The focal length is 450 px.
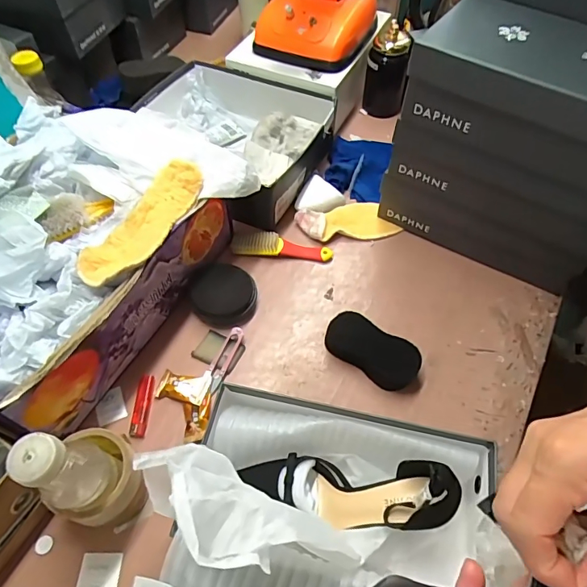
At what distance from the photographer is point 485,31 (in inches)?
20.16

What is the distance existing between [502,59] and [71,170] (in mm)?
526

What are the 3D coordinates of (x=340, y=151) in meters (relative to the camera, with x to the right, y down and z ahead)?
(0.085, -0.257, 0.812)

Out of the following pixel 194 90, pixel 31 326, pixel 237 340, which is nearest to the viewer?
pixel 31 326

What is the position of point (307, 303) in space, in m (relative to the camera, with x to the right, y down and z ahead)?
(0.021, 0.015, 0.664)

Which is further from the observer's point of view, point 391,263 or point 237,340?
point 391,263

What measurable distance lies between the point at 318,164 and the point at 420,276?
0.957ft

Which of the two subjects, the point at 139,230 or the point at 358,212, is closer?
the point at 139,230

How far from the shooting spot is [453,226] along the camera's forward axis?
67.0 cm

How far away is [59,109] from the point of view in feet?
2.16

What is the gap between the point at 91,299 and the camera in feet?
1.66

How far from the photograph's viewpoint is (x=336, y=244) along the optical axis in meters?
0.72

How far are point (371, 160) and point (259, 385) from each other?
43.7 centimetres

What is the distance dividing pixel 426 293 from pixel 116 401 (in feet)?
1.50

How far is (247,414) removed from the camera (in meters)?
0.51

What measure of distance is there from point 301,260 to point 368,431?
30.4 cm

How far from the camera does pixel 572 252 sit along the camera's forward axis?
59.1cm

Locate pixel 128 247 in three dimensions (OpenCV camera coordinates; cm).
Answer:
(-19.7, -5.5, 53.6)

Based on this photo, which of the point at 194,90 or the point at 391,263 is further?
the point at 194,90

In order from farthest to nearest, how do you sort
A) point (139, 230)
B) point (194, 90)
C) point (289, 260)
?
point (194, 90) > point (289, 260) > point (139, 230)

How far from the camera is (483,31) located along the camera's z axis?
51.4 cm

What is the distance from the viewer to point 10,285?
500 mm

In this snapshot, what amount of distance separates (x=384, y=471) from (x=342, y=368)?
0.492 ft
